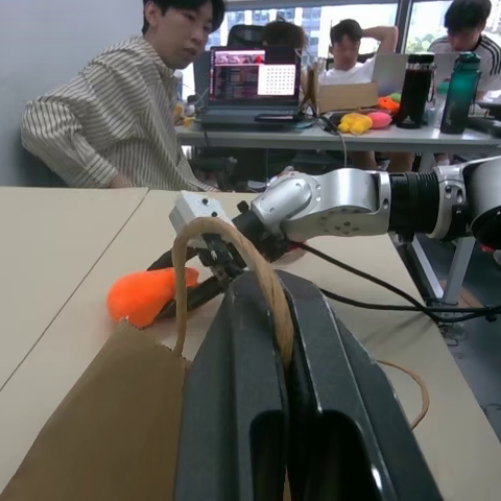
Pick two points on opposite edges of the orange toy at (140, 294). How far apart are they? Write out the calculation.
True size ≈ 5.6 cm
Edge pixels: (138, 273), (145, 325)
Size in pixels = √((145 − 138)² + (325 − 273)²) = 52 px
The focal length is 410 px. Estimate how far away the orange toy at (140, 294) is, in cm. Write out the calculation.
Distance = focal length × true size / size in pixels = 410 × 5.6 / 52 = 44.2 cm
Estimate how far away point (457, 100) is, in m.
1.02
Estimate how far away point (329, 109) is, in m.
1.17
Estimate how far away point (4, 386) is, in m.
0.38
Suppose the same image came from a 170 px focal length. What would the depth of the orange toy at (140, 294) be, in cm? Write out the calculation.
Distance = focal length × true size / size in pixels = 170 × 5.6 / 52 = 18.3 cm
